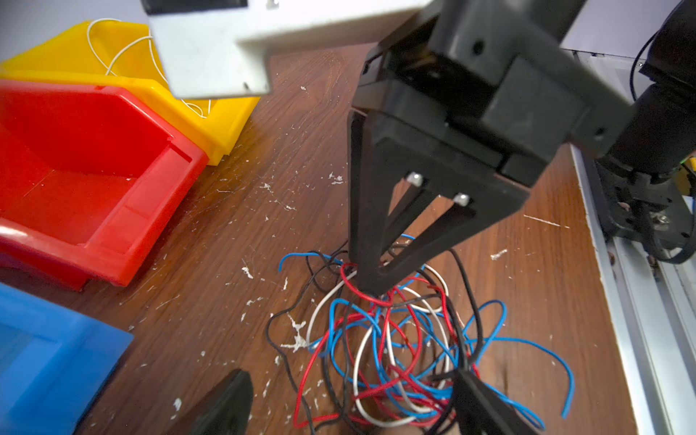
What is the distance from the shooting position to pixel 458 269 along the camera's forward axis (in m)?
0.190

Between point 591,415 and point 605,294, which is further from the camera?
point 605,294

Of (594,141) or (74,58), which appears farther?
(74,58)

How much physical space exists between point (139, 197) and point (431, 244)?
0.650 ft

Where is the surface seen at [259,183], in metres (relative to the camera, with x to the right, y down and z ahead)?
(-0.087, -0.048, 0.239)

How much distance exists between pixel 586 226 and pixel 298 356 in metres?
0.262

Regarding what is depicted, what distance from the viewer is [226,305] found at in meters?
0.172

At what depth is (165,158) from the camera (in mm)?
192

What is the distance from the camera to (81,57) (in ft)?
0.822

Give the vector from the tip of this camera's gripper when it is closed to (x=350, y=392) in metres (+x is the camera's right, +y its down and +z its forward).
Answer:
(0.001, 0.035, 0.049)

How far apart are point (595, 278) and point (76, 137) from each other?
440 mm

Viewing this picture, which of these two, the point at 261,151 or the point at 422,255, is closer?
the point at 422,255

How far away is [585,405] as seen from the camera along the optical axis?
0.469 ft

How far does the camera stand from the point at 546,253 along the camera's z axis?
200 millimetres

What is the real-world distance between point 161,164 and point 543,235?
12.48 inches

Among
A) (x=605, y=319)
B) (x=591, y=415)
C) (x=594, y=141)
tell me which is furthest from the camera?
(x=605, y=319)

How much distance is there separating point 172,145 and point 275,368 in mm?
180

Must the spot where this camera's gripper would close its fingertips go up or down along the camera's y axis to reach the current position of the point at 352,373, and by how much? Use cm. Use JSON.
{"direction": "down", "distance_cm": 2.8}

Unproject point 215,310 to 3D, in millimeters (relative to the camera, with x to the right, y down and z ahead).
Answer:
(-93, 48, 170)

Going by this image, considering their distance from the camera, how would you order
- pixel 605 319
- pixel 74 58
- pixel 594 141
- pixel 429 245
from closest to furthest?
1. pixel 594 141
2. pixel 429 245
3. pixel 605 319
4. pixel 74 58

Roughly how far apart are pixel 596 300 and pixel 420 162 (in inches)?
7.81

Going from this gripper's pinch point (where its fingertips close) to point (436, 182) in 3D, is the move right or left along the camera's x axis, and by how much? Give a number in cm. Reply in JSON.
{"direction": "right", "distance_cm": 3.0}

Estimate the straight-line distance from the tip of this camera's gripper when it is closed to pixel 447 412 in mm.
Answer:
68

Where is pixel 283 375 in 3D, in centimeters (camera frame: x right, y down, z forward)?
(-3.9, 7.9, 14.9)

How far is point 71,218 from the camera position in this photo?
21.5 centimetres

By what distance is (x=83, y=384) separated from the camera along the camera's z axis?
116 mm

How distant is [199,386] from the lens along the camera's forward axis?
0.145 m
